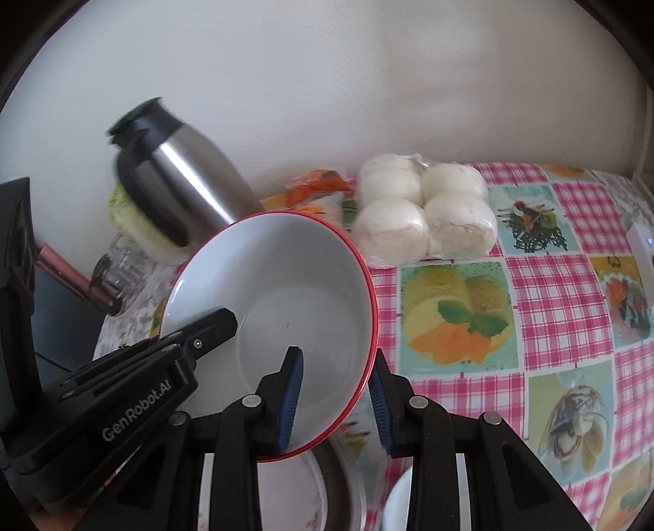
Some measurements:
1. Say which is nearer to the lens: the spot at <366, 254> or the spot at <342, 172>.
The spot at <366, 254>
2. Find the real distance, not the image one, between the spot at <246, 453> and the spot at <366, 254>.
21.1 cm
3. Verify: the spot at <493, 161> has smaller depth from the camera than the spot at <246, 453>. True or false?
False
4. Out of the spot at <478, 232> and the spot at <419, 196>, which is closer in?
The spot at <478, 232>
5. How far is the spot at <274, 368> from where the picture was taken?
14.3 cm
